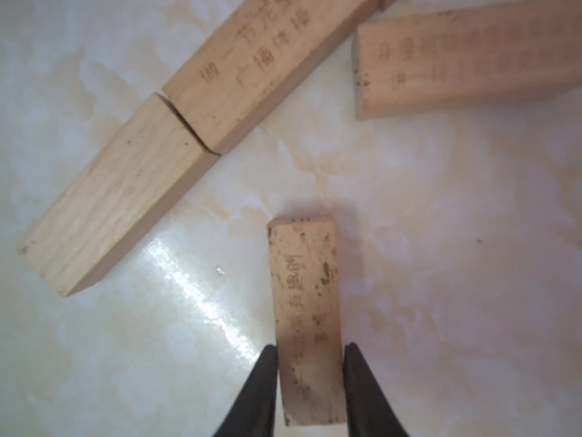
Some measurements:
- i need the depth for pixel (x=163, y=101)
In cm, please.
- Pixel (x=163, y=101) sits about 8.5 centimetres away.
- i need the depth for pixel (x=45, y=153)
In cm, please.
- Pixel (x=45, y=153) sits about 10.5 centimetres away.
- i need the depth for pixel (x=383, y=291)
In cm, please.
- Pixel (x=383, y=291) sits about 10.0 centimetres away.
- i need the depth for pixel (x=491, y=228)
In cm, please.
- Pixel (x=491, y=228) sits about 9.3 centimetres away.
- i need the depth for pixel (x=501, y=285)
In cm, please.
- Pixel (x=501, y=285) sits about 9.5 centimetres away.
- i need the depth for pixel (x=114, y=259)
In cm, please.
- Pixel (x=114, y=259) sits about 10.2 centimetres away.
